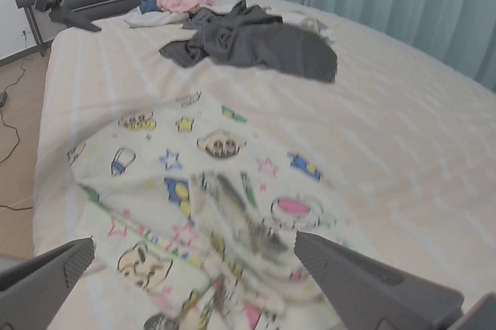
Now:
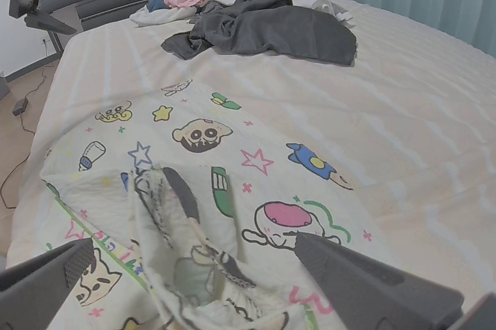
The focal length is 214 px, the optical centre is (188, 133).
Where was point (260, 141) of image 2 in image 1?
[268, 151]
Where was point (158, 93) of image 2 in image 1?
[175, 104]
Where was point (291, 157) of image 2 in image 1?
[292, 164]
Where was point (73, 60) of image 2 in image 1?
[67, 58]
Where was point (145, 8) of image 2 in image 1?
[137, 10]
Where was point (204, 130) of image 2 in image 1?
[225, 142]
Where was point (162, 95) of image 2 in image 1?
[179, 106]
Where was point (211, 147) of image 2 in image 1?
[231, 156]
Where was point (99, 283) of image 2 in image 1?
[153, 269]
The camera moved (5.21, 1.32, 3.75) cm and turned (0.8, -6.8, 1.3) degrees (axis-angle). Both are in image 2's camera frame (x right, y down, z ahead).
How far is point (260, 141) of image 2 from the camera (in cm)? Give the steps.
Match in image 1: (268, 151)
Lens distortion: small
Without the rotation = (268, 151) rotated by (-0.8, 6.8, -1.3) degrees = (299, 153)
Disparity in x = 299 - 260 = 39 px
Pixels from centre = 299 - 188 = 111 px
Depth = (focal length * move right - pixels from centre * move ahead) / disparity = (214 * 5.21 - 111 * 3.75) / 39 = (1114.94 - 416.25) / 39 = 698.69 / 39 = 17.9 cm
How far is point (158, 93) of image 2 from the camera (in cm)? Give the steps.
Match in image 1: (175, 104)
Lens distortion: small
Without the rotation = (175, 104) rotated by (-0.8, 6.8, -1.3) degrees = (200, 107)
Disparity in x = 200 - 158 = 42 px
Pixels from centre = 200 - 188 = 12 px
Depth = (focal length * move right - pixels from centre * move ahead) / disparity = (214 * 5.21 - 12 * 3.75) / 42 = (1114.94 - 45) / 42 = 1069.94 / 42 = 25.5 cm
